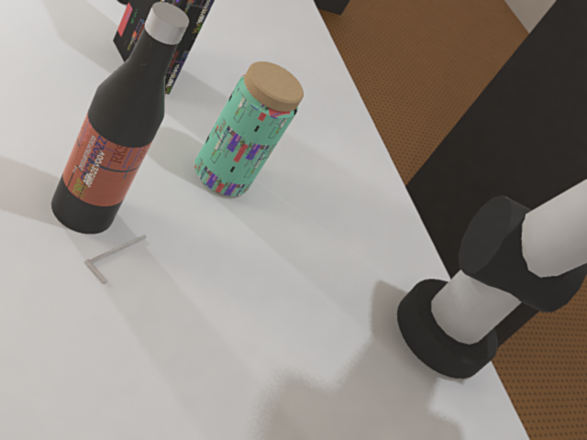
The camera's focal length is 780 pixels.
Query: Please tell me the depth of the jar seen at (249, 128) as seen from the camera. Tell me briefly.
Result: The depth of the jar seen at (249, 128) is 787 mm.
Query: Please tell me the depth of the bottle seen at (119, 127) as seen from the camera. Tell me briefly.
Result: The depth of the bottle seen at (119, 127) is 639 mm.
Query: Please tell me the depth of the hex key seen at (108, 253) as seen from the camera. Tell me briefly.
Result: The depth of the hex key seen at (108, 253) is 717 mm.
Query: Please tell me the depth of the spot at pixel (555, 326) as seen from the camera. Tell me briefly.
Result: The depth of the spot at pixel (555, 326) is 2629 mm.
